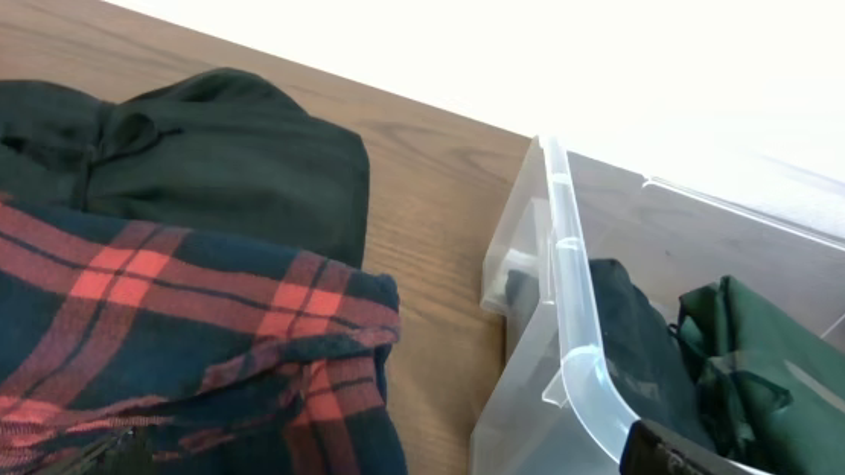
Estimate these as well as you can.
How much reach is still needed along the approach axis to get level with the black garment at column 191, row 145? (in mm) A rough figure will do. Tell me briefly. Close to 247 millimeters.
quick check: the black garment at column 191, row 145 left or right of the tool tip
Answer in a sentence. The answer is left.
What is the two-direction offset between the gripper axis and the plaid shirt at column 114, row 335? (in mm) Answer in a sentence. Shift 109 millimeters to the left and 41 millimeters down.
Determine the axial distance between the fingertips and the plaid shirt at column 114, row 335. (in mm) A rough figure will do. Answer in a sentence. The plaid shirt at column 114, row 335 is 102 millimeters ahead.
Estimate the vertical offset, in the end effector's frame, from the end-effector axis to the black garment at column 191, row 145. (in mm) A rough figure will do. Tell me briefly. Estimate: 8 millimeters up.
